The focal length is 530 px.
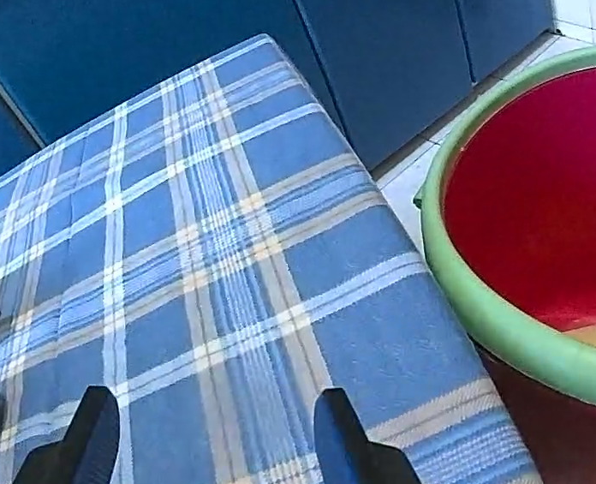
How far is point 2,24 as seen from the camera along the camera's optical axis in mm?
577

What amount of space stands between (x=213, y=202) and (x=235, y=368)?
0.12 metres

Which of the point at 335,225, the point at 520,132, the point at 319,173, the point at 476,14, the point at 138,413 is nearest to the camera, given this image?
the point at 138,413

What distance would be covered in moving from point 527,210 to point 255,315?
235mm

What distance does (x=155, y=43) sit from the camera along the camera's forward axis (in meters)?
0.72

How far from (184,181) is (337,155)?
98 millimetres

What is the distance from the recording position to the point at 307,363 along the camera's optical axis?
200 millimetres

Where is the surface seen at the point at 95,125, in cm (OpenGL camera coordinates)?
(-18.7, 11.1, -45.8)

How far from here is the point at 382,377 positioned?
18.4 centimetres

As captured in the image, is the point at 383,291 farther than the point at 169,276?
No

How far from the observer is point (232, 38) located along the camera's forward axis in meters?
0.78

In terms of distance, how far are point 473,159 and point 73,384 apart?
0.853 ft

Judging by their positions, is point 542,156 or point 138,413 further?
point 542,156

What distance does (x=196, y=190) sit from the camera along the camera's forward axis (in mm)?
310

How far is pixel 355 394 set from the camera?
18.3 centimetres

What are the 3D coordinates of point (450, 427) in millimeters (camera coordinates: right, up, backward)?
(52, -60, -161)

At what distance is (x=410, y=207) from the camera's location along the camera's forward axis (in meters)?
1.03

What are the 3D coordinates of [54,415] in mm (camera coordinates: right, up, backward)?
(-115, -83, -222)

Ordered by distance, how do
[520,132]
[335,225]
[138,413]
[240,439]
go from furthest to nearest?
[520,132], [335,225], [138,413], [240,439]

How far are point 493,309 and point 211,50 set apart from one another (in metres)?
0.69

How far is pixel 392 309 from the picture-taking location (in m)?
0.20

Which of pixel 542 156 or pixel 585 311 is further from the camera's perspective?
pixel 585 311

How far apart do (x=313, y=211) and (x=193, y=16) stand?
593mm
